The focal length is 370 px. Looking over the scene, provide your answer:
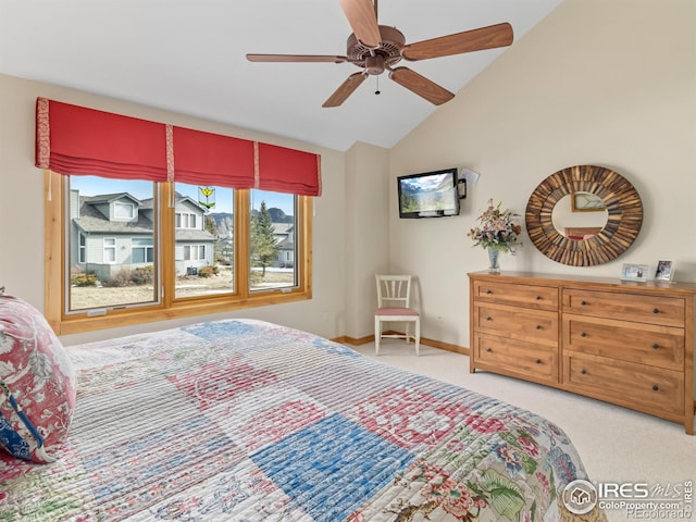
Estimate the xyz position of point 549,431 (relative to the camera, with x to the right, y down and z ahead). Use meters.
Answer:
(0.64, 0.54, 1.17)

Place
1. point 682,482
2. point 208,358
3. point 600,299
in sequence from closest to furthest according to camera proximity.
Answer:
point 208,358, point 682,482, point 600,299

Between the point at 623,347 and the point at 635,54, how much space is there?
2.33m

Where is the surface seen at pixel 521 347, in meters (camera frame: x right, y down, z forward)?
(1.51, 0.75, 3.20)

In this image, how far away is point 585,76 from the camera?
3229mm

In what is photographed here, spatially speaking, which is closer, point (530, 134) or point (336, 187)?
point (530, 134)

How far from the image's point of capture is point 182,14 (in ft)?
7.84

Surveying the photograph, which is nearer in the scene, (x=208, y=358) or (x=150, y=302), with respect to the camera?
(x=208, y=358)

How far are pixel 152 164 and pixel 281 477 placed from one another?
9.32 feet

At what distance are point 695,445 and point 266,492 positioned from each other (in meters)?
2.83

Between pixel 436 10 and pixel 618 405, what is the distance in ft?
10.9

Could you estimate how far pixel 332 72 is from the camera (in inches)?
128

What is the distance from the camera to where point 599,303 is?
109 inches

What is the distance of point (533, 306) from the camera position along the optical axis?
311 cm

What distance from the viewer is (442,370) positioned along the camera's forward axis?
3.62 m

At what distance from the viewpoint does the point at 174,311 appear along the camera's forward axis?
3219 mm

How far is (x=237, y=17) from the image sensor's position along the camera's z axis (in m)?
2.51

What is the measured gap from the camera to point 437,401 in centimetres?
125

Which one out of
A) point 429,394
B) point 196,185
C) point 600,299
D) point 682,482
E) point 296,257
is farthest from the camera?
point 296,257

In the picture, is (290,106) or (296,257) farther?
(296,257)

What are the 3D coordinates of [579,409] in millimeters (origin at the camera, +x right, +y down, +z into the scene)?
(1733, 1113, 2762)

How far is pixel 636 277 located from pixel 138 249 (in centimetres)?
401

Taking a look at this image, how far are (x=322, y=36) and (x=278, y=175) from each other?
4.56 ft
